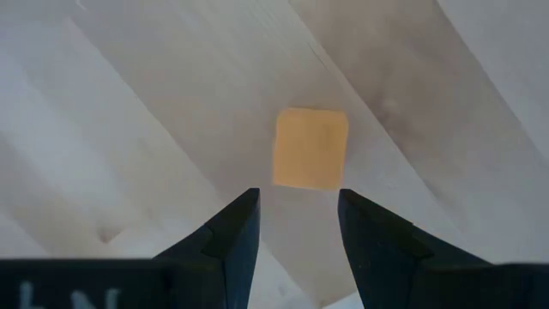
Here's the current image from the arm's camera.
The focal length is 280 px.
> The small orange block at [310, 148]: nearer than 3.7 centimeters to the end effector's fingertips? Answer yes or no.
Yes.
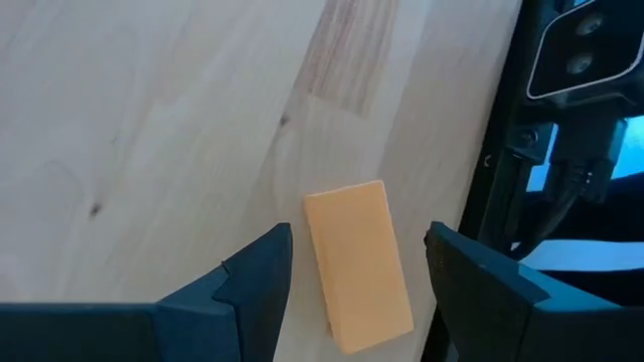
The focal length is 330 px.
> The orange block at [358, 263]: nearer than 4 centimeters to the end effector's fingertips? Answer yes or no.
Yes.
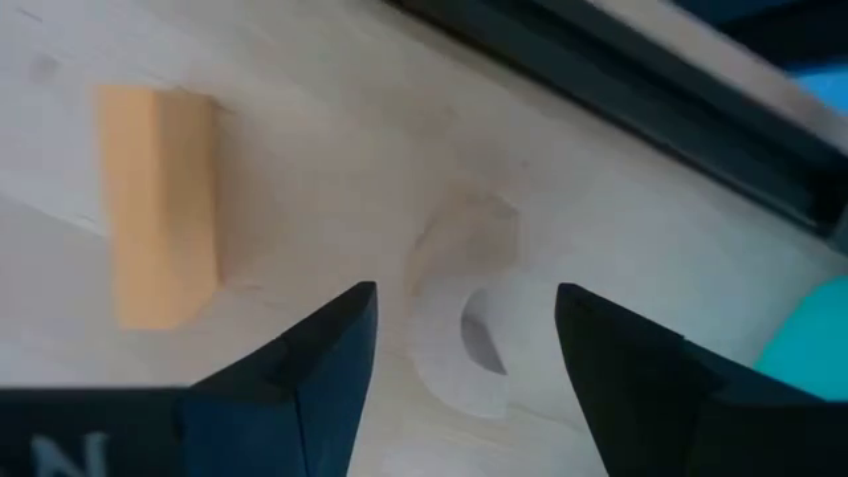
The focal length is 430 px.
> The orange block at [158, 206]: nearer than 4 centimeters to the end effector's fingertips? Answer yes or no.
No.
